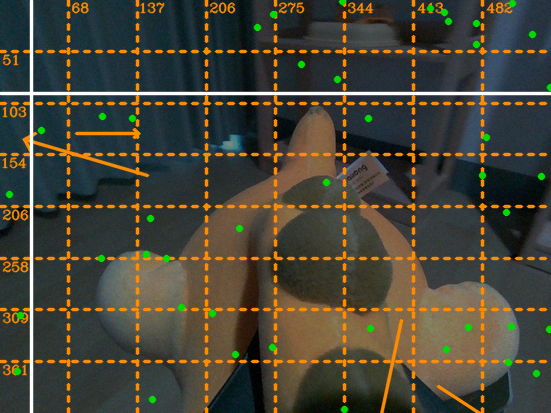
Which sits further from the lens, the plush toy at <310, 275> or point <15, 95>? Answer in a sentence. I think point <15, 95>.
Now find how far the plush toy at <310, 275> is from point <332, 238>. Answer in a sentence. They're about 0.8 cm apart.
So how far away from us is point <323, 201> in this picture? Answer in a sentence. Point <323, 201> sits about 8.3 cm away.
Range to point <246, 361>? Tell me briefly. Roughly 7.6 cm from the viewpoint.
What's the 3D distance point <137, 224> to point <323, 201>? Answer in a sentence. It comes to 107.8 cm.
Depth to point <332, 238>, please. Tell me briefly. Approximately 6.6 cm.
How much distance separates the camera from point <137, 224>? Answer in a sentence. The depth is 106.5 cm.
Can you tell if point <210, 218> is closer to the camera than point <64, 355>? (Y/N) Y
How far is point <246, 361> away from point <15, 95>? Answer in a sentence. It comes to 129.6 cm.
